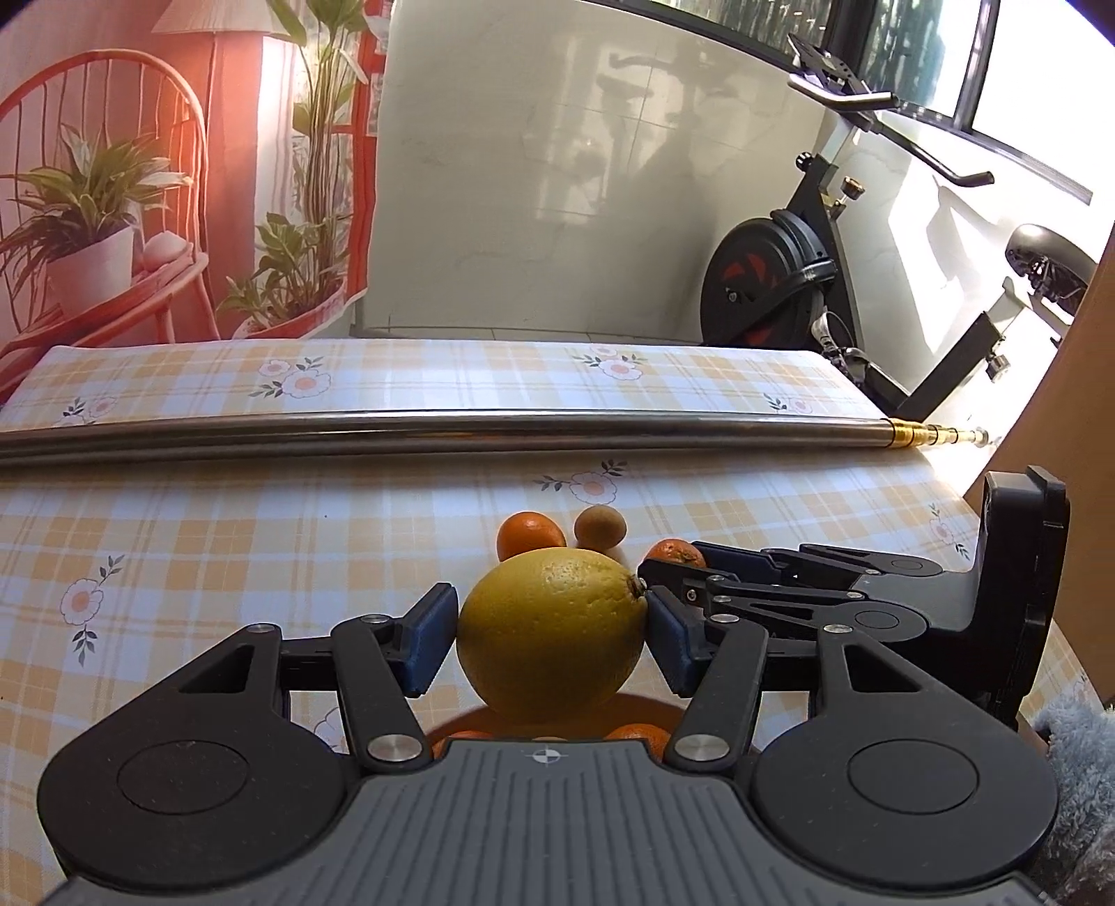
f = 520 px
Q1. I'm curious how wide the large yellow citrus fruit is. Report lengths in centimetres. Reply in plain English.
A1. I'd say 4.9 cm.

